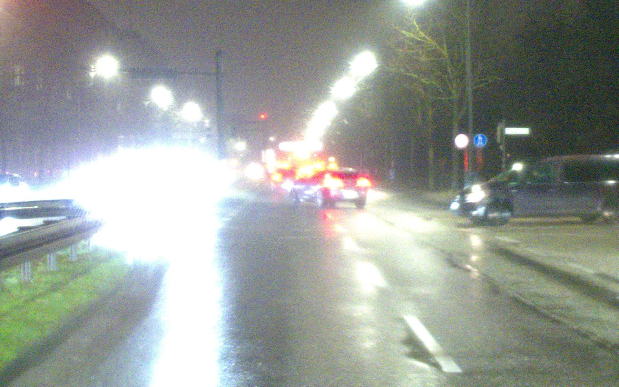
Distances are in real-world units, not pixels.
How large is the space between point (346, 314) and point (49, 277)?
12.2 feet

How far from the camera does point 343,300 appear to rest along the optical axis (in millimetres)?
13076

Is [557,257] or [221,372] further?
[557,257]

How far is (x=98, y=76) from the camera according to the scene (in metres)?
45.5

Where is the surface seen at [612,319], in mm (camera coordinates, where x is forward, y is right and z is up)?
(11588, 3200, -1353)

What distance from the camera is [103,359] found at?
892 cm

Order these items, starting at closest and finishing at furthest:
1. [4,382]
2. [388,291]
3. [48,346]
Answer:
[4,382], [48,346], [388,291]

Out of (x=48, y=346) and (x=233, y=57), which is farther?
(x=233, y=57)

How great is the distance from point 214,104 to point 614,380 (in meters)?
34.7

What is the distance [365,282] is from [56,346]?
645 centimetres

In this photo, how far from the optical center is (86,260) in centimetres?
1491

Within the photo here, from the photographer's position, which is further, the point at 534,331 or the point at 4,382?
the point at 534,331

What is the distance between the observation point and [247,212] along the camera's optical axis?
139 feet

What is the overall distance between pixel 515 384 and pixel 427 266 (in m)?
9.08

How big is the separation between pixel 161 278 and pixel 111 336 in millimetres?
5181

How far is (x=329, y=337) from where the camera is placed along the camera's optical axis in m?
10.3

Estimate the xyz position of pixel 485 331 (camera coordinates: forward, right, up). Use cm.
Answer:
(1075, 173, -137)

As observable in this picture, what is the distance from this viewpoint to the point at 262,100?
42.2 meters

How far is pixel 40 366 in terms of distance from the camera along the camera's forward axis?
8464 mm

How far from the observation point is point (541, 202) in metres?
27.3

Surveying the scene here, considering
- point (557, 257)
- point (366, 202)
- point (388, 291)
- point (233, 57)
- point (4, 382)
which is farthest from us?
point (233, 57)

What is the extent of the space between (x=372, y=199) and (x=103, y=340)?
3149cm

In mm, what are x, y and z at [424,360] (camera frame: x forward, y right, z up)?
(8924, 943, -1371)
